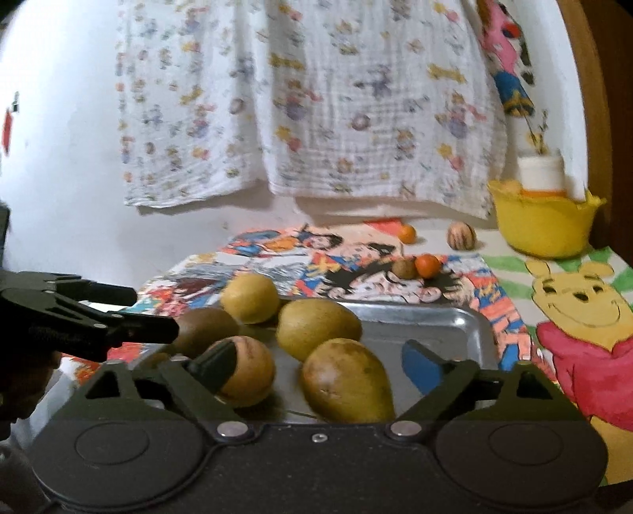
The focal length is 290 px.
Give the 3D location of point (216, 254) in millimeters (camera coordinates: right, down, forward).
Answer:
(-197, -33, 538)

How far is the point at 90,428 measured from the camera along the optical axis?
4.2cm

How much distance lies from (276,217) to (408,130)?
34.2 cm

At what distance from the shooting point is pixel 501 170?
453mm

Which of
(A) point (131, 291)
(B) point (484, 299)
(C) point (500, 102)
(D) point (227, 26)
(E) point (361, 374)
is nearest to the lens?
(E) point (361, 374)

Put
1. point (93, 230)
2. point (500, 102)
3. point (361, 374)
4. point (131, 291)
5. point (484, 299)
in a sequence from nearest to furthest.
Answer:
point (361, 374), point (131, 291), point (484, 299), point (500, 102), point (93, 230)

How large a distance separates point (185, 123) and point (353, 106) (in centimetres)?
41.5

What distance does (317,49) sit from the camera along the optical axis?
45.8cm

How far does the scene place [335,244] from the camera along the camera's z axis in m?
0.546

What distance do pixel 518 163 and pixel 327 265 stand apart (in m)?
0.354

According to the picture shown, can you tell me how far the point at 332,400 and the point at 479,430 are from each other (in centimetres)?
11.2

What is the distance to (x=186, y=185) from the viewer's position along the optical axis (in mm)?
677

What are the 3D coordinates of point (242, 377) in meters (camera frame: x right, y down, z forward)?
(-0.050, 0.067, 0.177)

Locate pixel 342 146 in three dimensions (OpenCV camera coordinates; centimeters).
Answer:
(4.1, -23.9, 52.6)

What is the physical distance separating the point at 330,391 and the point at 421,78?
529 millimetres

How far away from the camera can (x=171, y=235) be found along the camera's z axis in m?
0.768

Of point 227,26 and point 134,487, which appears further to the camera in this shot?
point 227,26

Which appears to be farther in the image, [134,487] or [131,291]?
[131,291]

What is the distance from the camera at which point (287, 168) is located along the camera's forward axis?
532 mm

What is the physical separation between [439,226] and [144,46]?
91.1cm

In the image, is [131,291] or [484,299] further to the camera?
[484,299]

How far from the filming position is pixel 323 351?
6.78 inches

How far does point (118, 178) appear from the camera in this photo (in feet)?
2.471
